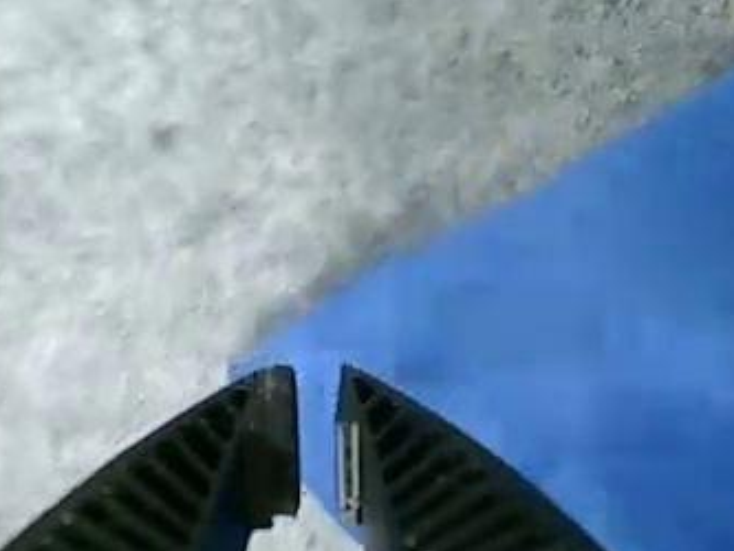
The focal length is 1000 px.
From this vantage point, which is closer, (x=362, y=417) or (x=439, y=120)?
(x=362, y=417)

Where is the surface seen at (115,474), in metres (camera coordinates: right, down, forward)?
(-0.027, 0.022, 0.108)

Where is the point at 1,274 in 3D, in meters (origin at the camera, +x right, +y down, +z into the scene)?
(-0.056, 0.000, 0.153)

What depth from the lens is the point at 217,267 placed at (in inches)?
6.06

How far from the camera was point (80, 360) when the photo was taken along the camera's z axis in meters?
0.160

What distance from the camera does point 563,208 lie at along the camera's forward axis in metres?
0.151

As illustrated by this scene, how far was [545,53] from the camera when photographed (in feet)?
0.464

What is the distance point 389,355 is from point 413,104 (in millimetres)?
41

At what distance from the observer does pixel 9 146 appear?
14.4 cm

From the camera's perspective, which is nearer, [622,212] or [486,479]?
[486,479]

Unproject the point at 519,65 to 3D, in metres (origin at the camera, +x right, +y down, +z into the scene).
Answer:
(0.022, -0.030, 0.142)

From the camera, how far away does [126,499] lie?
0.106 meters

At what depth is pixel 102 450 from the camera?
0.169m

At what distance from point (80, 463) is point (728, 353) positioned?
0.106 metres

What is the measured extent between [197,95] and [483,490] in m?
0.070

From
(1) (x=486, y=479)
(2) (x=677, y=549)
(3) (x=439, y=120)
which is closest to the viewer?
(1) (x=486, y=479)

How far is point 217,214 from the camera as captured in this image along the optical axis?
150 millimetres

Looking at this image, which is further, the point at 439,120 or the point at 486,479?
the point at 439,120

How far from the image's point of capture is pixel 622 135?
14.7 centimetres

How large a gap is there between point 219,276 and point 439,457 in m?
0.055

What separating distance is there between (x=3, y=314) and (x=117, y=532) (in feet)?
0.222

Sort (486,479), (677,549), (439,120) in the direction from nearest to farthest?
(486,479), (439,120), (677,549)
